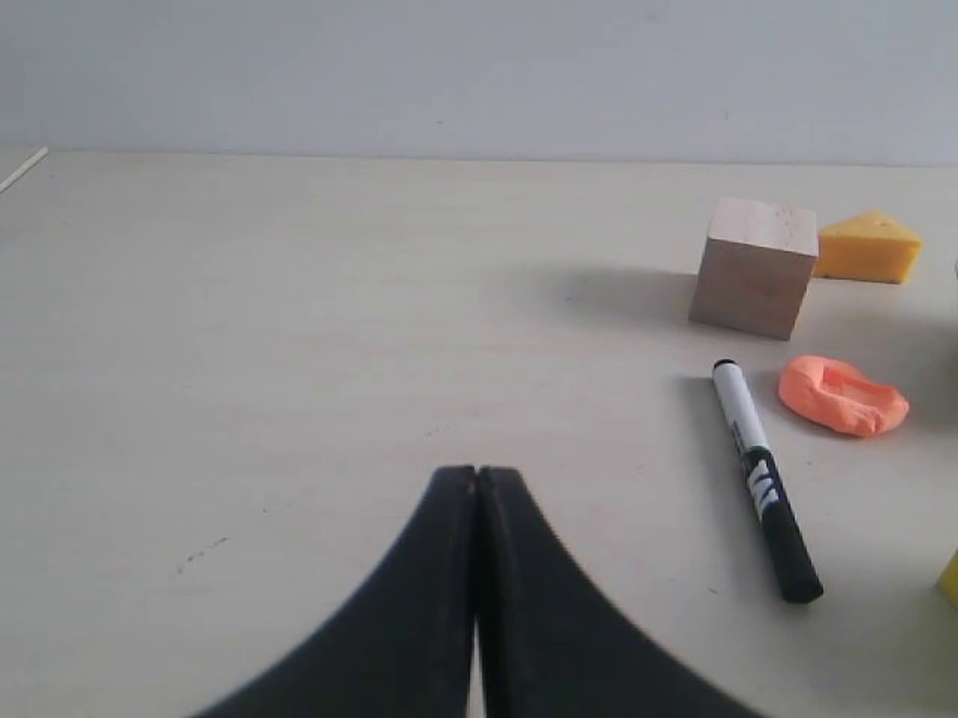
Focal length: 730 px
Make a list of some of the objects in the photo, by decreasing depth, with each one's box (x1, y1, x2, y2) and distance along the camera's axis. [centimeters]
yellow object: [814, 211, 922, 284], 49.7 cm
brown cube block: [689, 197, 819, 340], 43.0 cm
pink rubbery object: [778, 355, 910, 438], 39.4 cm
yellow object: [939, 552, 958, 606], 30.9 cm
black and white marker: [713, 359, 823, 604], 29.8 cm

